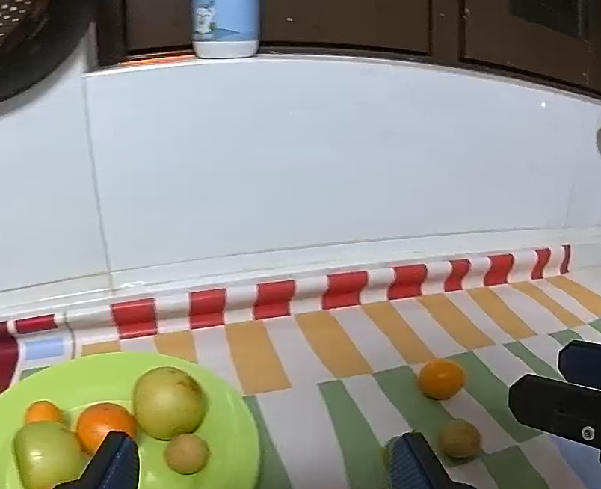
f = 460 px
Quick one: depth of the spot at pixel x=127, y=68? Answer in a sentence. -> It's 13.9 inches away.
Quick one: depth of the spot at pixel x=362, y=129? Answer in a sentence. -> It's 17.3 inches away.
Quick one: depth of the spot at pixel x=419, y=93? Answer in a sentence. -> It's 17.5 inches away.
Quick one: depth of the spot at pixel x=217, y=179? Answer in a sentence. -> It's 16.3 inches away.
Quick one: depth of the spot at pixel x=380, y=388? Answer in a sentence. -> It's 13.9 inches away.
